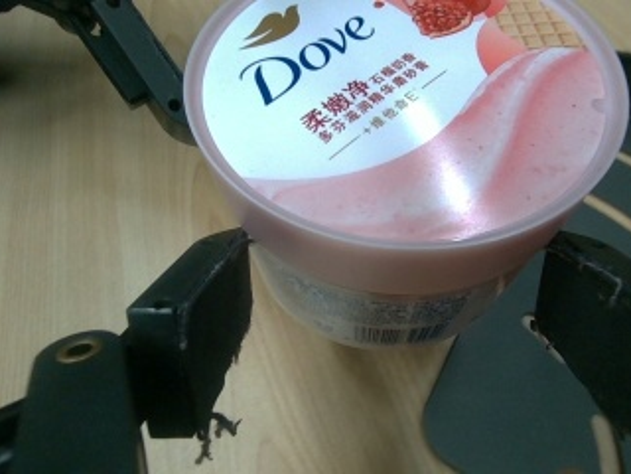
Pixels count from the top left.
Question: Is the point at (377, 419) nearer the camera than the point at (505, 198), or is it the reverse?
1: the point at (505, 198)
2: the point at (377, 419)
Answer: 1

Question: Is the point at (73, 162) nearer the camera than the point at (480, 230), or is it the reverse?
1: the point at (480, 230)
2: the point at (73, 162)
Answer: 1

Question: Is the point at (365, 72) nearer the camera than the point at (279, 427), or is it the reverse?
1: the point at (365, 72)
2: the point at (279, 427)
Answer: 1

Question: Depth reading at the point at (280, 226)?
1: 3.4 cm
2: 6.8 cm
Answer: 2

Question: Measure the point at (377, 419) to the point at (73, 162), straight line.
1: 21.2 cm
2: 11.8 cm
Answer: 1

